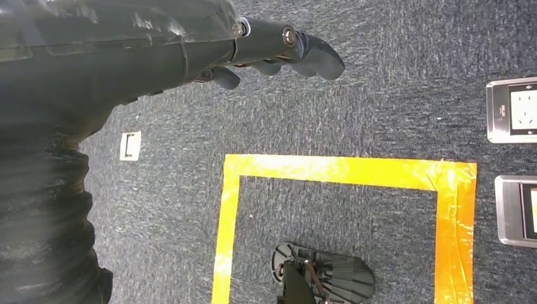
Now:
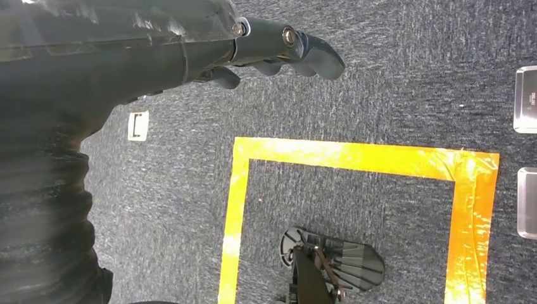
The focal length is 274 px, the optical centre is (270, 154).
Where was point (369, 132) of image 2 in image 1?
[354, 145]
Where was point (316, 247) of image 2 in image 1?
[307, 261]
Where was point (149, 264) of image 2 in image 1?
[139, 286]
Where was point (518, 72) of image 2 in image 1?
[488, 86]
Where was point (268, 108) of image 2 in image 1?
[257, 125]
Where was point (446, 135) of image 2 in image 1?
[426, 147]
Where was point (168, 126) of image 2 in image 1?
[160, 146]
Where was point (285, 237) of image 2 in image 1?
[276, 253]
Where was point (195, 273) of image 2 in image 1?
[186, 293]
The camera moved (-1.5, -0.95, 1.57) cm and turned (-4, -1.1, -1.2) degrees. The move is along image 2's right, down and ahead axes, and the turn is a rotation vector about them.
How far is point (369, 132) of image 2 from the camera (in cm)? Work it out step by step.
Match in image 1: (354, 145)
Lens distortion: small
Without the rotation = (354, 145) rotated by (4, 1.1, 1.2) degrees = (361, 128)
Disparity in x = 361 - 369 = -8 px, too small to triangulate
Estimated depth ≈ 63.2 cm
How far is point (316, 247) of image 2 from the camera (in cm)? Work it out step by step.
Match in image 1: (307, 261)
Lens distortion: small
Without the rotation = (307, 261) rotated by (4, 1.1, 1.2) degrees = (309, 241)
Disparity in x = 309 - 316 = -7 px, too small to triangulate
Estimated depth ≈ 62.7 cm
